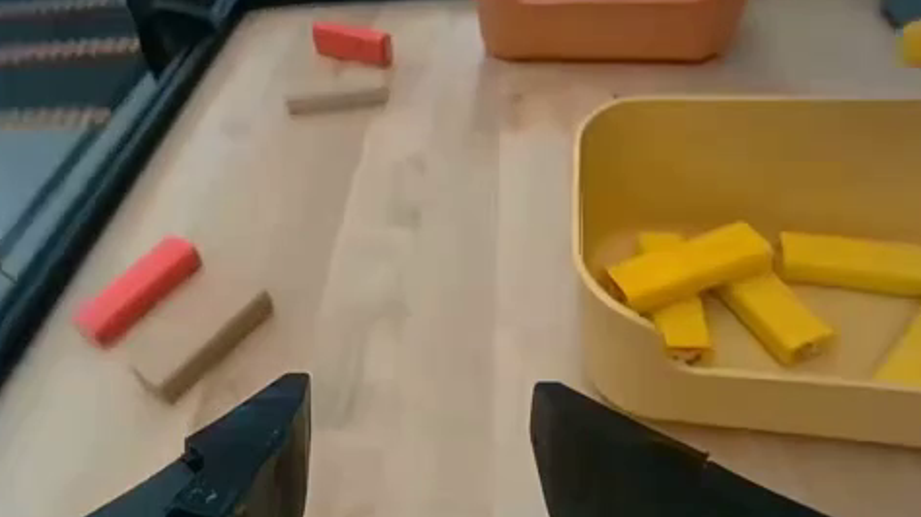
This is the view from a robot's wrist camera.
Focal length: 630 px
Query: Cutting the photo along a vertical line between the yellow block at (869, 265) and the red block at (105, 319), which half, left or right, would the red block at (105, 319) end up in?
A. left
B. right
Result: A
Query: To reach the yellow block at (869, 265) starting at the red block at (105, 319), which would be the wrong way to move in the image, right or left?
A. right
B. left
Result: B
